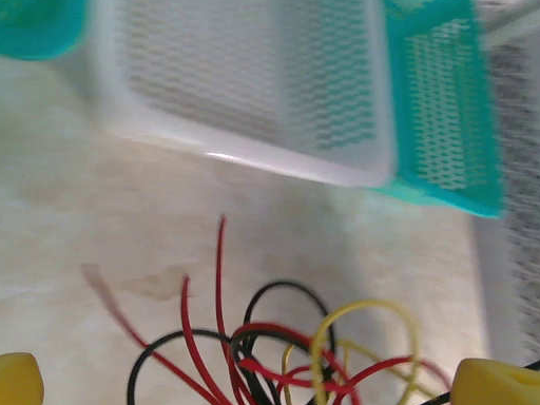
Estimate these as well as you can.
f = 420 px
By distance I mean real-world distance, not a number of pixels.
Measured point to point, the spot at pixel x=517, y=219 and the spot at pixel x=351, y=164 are 52.0 centimeters apart.
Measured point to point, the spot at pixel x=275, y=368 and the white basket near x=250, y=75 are 27.8 centimeters apart.
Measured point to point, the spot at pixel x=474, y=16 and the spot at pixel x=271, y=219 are 44.8 centimeters apart.
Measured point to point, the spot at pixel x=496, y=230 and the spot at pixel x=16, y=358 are 82.4 centimeters apart.
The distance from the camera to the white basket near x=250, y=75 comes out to 41.2 centimeters.
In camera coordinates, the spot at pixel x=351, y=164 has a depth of 37.5 centimeters.
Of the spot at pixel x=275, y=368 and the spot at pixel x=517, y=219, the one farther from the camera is the spot at pixel x=517, y=219.
